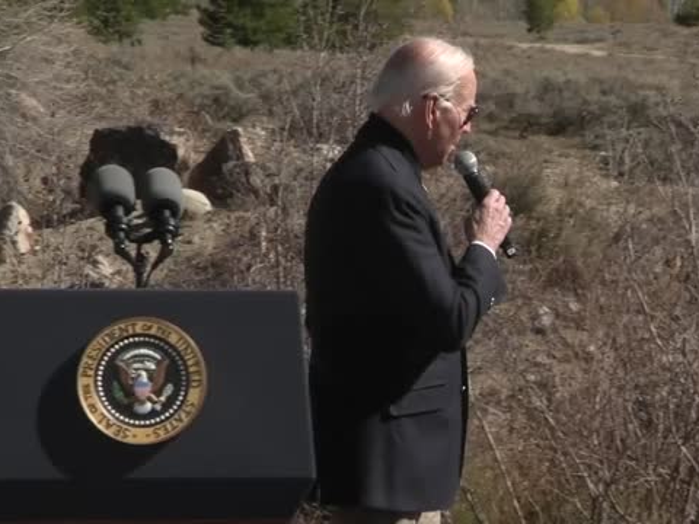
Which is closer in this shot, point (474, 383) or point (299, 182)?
point (474, 383)

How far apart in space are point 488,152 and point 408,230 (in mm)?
13879

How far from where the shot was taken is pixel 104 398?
284 centimetres

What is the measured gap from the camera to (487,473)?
5.49 m

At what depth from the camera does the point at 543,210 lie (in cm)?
1269

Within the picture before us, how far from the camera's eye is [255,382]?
2861 mm

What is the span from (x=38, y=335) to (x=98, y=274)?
612 centimetres

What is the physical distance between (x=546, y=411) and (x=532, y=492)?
1.73ft

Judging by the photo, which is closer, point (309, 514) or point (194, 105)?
point (309, 514)

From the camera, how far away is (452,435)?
10.7ft

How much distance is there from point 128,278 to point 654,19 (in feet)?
211

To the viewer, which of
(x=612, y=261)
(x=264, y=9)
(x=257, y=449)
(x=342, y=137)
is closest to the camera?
(x=257, y=449)

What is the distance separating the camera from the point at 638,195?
6.72m

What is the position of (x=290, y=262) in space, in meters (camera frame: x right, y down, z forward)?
(-0.28, 0.00, 7.32)

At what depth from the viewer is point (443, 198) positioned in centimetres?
838

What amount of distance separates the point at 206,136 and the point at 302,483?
516 inches

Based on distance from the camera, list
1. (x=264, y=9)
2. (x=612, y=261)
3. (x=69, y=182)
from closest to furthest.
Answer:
(x=612, y=261) < (x=69, y=182) < (x=264, y=9)

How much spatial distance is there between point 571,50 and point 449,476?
157 ft

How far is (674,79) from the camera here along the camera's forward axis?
29.1m

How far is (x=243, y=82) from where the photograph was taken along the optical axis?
2415 centimetres

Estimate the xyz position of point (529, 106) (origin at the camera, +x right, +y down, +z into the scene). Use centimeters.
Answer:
(314, -271, 2648)

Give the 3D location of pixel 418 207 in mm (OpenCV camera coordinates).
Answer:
(141, -111, 3096)
